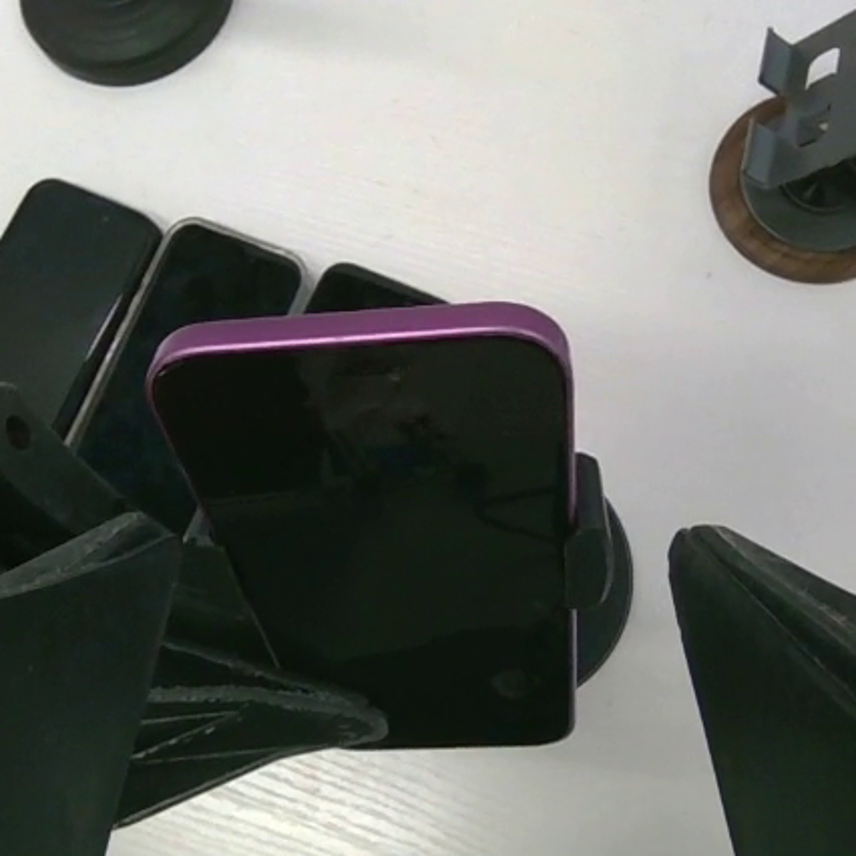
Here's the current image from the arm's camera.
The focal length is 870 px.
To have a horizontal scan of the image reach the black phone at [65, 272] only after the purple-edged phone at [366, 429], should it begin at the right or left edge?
right

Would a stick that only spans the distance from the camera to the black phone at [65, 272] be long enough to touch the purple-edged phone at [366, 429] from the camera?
yes

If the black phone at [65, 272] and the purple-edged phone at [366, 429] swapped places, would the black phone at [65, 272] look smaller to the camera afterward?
no

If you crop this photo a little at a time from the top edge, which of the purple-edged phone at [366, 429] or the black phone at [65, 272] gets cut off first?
the black phone

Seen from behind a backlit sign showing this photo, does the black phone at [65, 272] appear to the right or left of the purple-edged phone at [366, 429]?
right

